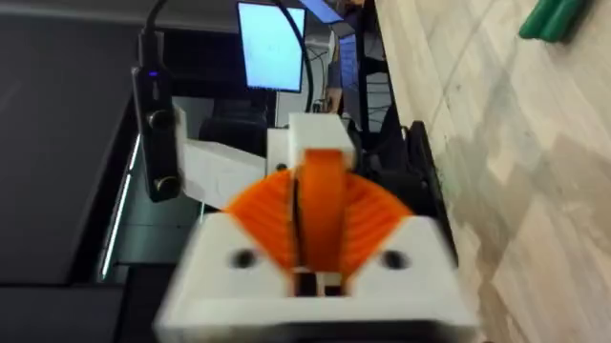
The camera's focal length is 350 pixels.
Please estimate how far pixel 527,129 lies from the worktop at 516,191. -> 1.9 inches
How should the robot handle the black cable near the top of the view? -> It should keep clear of the cable and avoid pulling or snagging it.
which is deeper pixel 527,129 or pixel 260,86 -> pixel 260,86
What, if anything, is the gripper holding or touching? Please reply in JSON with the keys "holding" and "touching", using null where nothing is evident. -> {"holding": null, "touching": null}
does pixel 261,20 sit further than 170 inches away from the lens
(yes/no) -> no
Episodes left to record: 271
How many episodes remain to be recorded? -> 271 episodes
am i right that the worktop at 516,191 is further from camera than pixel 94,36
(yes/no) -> no
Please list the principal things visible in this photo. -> The photo shows an orange and white gripper, a pale wooden surface, part of a green object, a black cable, a lit screen and dark equipment.
